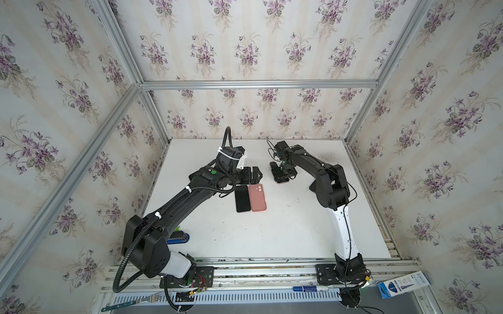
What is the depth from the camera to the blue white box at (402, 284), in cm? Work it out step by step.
Opposite edges: (379, 291), (425, 276)
Physical span ~ 19.4 cm
Apparent span = sqrt((425 - 379)**2 + (291 - 276)**2) = 48 px
Focal length ~ 190 px
Depth = focal length * physical span / apparent span = 190 * 19.4 / 48 = 76.8 cm
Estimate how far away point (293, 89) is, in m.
1.062
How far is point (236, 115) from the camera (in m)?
1.170
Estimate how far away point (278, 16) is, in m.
0.814
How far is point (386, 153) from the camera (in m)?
0.971
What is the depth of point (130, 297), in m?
0.699
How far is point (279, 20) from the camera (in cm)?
82.4
